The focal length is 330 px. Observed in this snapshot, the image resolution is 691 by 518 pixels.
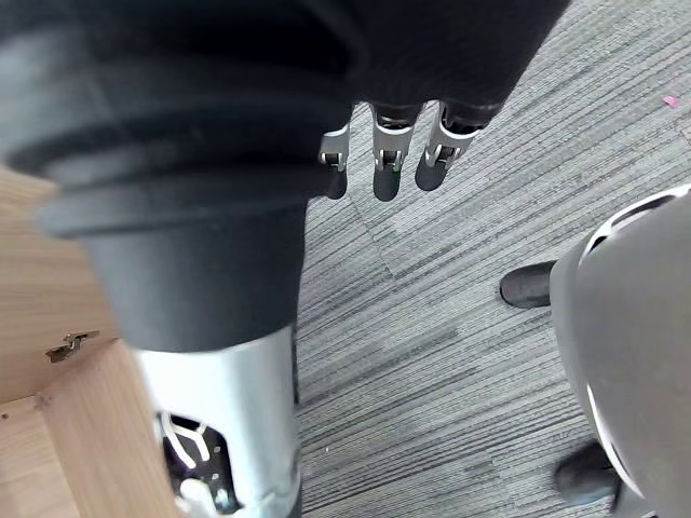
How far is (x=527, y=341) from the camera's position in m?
0.527

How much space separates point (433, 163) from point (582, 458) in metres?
0.575

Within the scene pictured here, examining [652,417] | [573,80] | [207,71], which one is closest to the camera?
[207,71]

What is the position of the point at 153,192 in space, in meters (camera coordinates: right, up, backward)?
(-0.024, 0.011, -0.043)

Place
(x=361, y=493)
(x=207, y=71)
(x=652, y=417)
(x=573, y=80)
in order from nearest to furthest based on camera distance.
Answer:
(x=207, y=71), (x=652, y=417), (x=573, y=80), (x=361, y=493)

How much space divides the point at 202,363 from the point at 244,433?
0.014 m

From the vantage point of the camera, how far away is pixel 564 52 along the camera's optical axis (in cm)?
50.6

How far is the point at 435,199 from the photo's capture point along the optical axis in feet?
1.899

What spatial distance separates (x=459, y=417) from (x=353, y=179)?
0.476 meters

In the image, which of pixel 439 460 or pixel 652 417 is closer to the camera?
pixel 652 417

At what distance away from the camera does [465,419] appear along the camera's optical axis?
0.559 meters

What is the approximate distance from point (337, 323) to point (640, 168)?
1.803ft

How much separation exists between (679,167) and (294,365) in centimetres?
66.7

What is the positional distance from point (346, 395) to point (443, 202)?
41.0 cm

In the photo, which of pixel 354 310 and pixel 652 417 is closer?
pixel 652 417

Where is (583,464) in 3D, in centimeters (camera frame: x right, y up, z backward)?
(37.4, -29.1, -48.0)

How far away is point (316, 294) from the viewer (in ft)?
2.176

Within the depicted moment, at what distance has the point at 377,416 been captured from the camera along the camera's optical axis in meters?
0.615

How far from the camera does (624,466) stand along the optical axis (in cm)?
15.7

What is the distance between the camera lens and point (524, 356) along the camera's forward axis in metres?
0.528

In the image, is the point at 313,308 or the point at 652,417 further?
the point at 313,308

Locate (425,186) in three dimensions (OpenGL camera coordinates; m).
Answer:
(0.052, 0.049, -0.186)

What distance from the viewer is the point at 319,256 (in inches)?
26.10
